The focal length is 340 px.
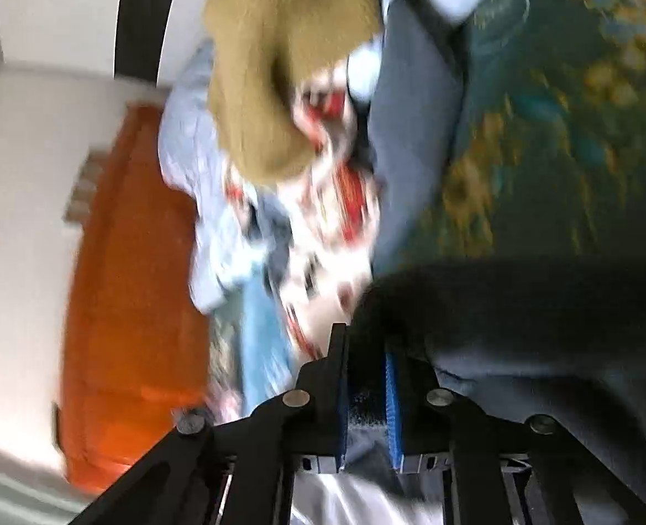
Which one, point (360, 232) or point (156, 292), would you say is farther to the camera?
point (156, 292)

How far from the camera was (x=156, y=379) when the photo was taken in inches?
42.33

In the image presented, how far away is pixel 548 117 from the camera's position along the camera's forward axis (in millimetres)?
136

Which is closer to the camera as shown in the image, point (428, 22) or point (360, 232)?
point (428, 22)

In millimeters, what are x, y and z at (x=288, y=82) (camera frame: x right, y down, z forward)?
(-30, -139, 237)

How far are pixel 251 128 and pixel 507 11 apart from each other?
0.716 feet

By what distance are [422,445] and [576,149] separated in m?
0.147

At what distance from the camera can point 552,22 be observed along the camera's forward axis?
0.414 ft

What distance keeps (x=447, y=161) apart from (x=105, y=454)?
137.8 centimetres

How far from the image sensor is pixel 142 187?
50.28 inches

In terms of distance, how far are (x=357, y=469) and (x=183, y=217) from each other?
126.5 cm

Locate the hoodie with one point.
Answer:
(583, 308)

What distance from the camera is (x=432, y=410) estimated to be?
0.075 metres

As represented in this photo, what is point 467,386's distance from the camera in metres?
0.149

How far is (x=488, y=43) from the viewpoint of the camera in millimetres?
177

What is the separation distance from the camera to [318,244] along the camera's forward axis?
34.9 centimetres

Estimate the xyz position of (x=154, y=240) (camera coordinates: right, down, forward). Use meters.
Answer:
(-0.672, -0.078, 1.229)
